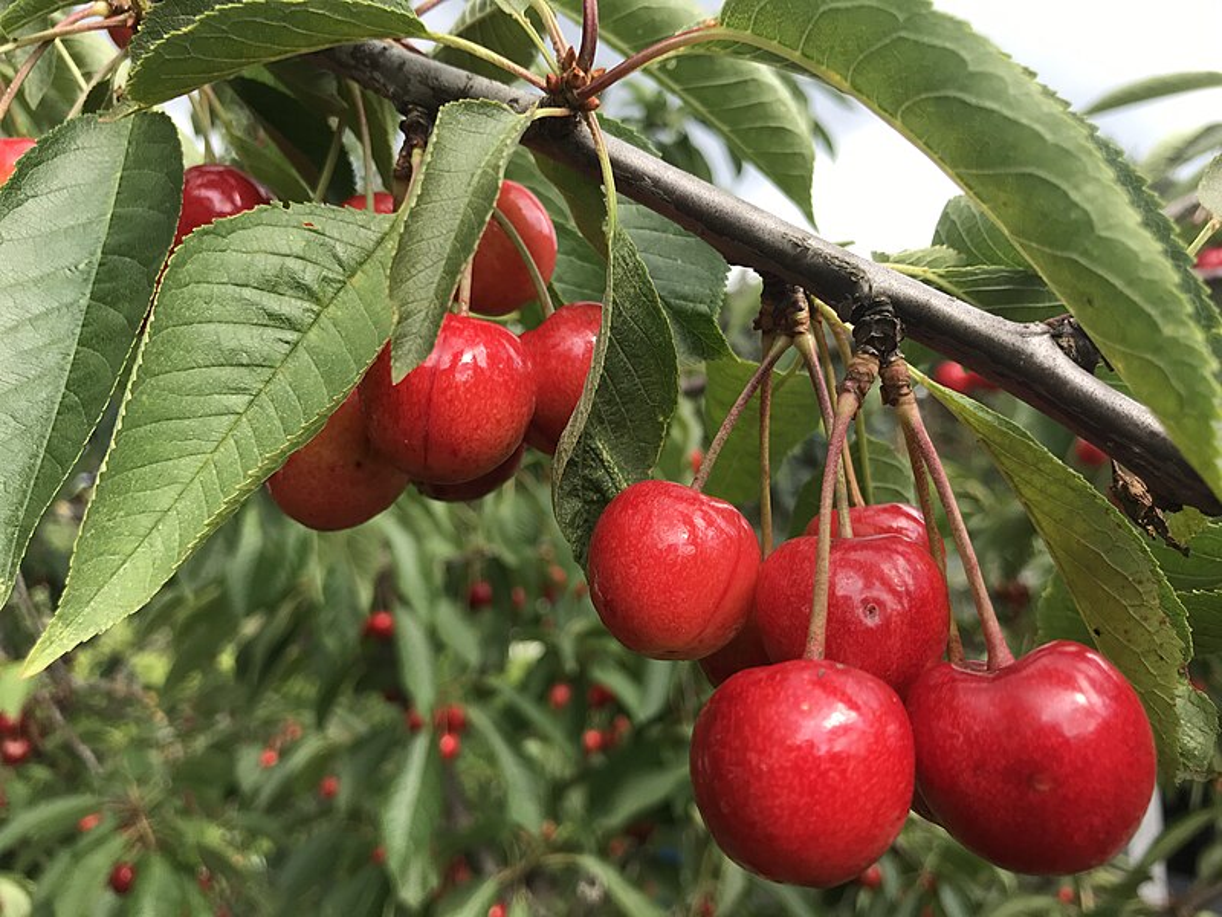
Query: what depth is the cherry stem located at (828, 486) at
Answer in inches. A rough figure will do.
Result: 7in
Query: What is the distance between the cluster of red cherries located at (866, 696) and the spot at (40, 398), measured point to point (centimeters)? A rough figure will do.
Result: 9cm
